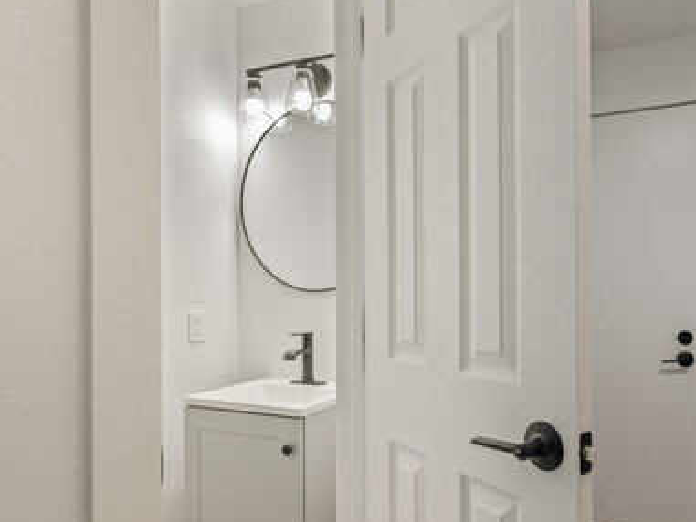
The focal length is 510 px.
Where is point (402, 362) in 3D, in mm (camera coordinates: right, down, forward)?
(122, 218, 1061)

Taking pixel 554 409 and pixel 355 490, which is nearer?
pixel 554 409

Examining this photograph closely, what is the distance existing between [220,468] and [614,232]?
2.10 meters

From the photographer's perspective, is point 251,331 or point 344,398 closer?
point 344,398

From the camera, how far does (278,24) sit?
7.44ft

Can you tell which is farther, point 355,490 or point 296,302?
point 296,302

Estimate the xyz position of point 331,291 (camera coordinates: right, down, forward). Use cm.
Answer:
(-5, 12, 201)

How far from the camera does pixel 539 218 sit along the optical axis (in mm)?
737

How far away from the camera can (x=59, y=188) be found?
26.0 inches

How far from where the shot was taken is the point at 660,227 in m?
2.32

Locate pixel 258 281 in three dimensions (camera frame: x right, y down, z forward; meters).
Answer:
(-0.36, 0.10, 2.24)

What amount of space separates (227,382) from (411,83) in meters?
1.55

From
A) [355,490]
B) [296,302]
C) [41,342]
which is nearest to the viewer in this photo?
[41,342]

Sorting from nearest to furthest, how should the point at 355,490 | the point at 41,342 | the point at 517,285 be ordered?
1. the point at 41,342
2. the point at 517,285
3. the point at 355,490

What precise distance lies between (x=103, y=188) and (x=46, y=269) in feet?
0.38

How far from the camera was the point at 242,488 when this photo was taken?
1.64 meters

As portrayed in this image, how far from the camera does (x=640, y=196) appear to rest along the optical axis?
2.39 meters

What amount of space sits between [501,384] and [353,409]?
1.80 feet

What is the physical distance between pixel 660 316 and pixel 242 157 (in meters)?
2.11

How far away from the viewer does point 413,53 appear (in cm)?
107

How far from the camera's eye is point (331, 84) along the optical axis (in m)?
2.09

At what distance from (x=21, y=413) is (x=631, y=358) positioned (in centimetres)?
253

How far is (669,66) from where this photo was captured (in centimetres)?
236
